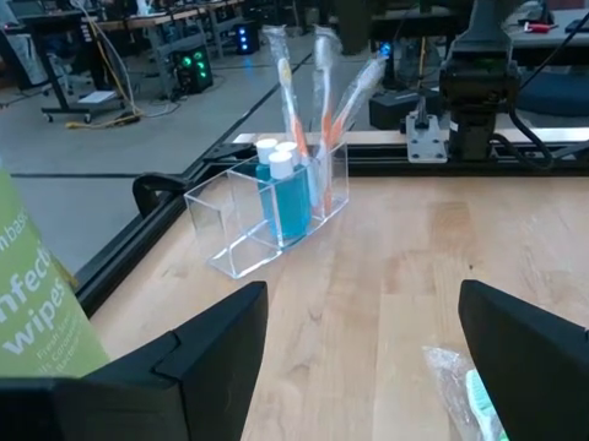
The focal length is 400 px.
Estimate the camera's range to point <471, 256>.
14.4 inches

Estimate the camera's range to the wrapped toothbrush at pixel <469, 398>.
9.7 inches

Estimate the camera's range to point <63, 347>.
7.6 inches

